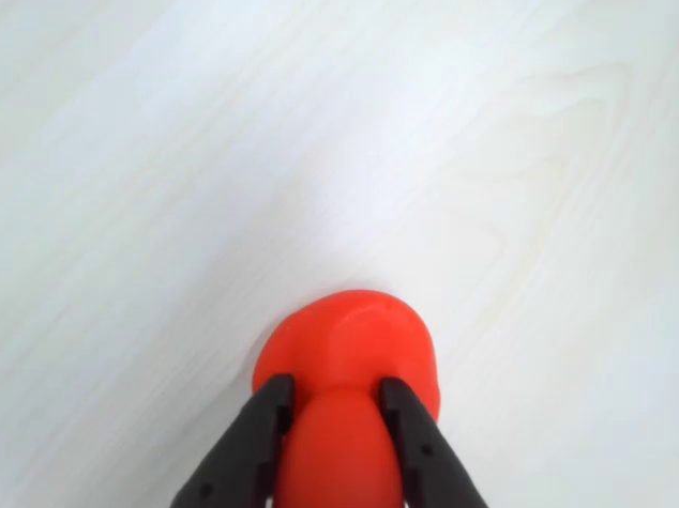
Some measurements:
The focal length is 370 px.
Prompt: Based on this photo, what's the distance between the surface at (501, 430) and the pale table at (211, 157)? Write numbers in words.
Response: Fifteen centimetres

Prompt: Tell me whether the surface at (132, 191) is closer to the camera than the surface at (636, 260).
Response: Yes

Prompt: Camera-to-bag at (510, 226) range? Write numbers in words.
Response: Not visible

